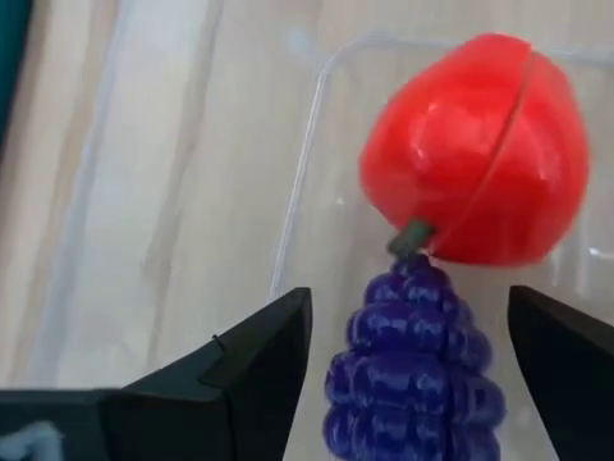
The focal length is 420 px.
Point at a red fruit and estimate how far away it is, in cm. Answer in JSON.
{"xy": [473, 161], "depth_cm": 9.7}
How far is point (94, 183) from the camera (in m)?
0.19
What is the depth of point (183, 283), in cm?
17.6
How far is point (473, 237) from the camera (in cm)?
10.7
